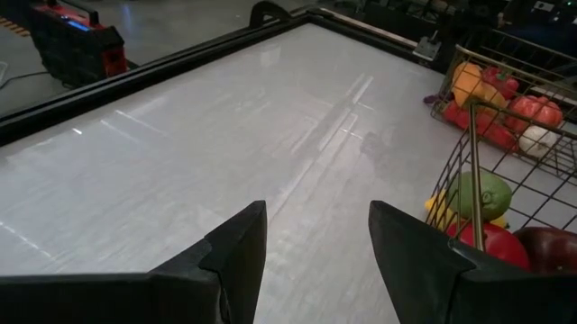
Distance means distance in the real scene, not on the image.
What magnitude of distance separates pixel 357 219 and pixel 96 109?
0.330 metres

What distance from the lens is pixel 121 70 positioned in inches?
63.65

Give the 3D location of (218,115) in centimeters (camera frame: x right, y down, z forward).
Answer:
(-9.6, -6.5, 38.7)

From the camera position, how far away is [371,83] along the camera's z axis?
56.0cm

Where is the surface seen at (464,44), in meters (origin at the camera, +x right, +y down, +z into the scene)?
(0.378, -0.262, 0.629)

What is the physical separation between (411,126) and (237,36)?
1.177 ft

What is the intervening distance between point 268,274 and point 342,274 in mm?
65

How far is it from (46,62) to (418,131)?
2116mm

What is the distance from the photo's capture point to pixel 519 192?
1.295 ft

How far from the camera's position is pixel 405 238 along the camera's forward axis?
0.078 meters

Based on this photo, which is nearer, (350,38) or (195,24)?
(350,38)

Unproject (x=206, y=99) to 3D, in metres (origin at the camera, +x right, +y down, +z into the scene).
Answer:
(-0.119, -0.092, 0.408)

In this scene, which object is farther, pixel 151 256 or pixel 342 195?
pixel 342 195

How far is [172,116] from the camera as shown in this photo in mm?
367

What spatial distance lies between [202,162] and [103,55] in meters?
1.547

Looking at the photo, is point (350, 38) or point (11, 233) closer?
point (11, 233)

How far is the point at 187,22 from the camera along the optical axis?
9.249 feet

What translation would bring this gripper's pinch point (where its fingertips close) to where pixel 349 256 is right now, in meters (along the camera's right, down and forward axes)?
(0.043, 0.065, 0.160)

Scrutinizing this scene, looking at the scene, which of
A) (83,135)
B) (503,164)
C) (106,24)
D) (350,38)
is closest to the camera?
(83,135)

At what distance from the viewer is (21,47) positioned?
6.227 feet

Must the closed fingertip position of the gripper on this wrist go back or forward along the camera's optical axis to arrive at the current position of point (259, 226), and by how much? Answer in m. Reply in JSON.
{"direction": "back", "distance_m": 0.021}

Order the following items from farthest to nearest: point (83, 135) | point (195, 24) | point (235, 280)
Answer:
1. point (195, 24)
2. point (83, 135)
3. point (235, 280)

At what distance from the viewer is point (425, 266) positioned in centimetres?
6.9

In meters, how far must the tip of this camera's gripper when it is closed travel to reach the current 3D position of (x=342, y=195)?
0.220

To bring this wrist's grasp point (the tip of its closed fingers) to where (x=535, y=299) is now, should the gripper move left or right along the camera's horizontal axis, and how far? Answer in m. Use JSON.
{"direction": "right", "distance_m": 0.025}

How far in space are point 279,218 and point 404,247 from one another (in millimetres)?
213

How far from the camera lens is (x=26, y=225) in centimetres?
23.1
